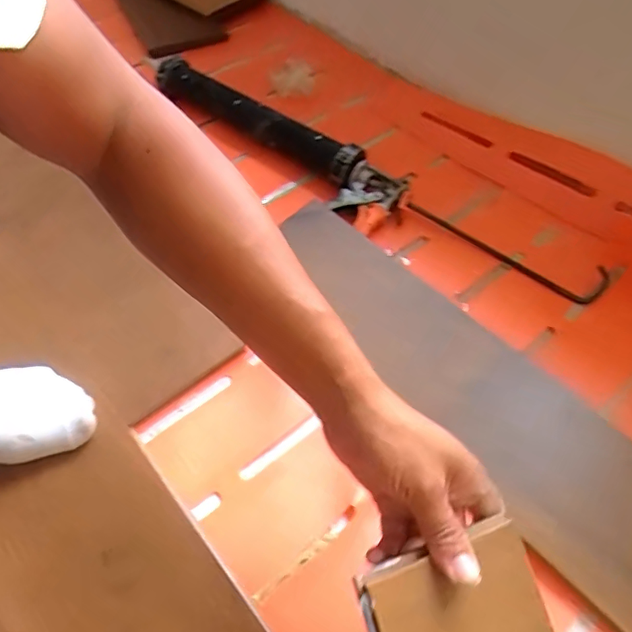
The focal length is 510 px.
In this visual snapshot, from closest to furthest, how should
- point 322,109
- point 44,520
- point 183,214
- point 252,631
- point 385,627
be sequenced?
point 385,627 → point 183,214 → point 252,631 → point 44,520 → point 322,109

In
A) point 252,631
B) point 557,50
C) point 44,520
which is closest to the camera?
point 252,631

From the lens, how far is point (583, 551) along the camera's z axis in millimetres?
460

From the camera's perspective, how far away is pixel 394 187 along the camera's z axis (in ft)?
2.305

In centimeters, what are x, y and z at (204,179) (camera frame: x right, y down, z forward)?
(-7.3, -9.0, 33.7)

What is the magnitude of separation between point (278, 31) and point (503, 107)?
428mm

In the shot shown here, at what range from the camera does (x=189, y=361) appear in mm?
599

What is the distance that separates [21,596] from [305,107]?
759 millimetres

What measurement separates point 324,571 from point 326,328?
0.836 feet

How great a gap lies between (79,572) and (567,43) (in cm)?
67.9

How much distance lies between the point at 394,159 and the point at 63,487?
0.640 metres

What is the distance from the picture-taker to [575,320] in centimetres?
61.5

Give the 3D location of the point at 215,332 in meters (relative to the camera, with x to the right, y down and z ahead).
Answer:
(-0.119, 0.019, 0.605)

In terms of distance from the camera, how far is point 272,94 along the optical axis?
2.913 ft

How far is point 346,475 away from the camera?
0.501 metres

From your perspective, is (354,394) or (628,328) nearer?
(354,394)

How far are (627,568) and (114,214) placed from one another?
0.512 metres

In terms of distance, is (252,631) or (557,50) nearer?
(252,631)

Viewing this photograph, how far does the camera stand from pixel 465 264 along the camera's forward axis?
0.670 meters

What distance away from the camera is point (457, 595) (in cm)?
31.6

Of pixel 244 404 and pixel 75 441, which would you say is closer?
pixel 75 441

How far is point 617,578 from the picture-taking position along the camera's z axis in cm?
44.7

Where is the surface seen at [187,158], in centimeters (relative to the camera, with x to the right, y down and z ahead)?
(-8.4, -10.2, 33.2)
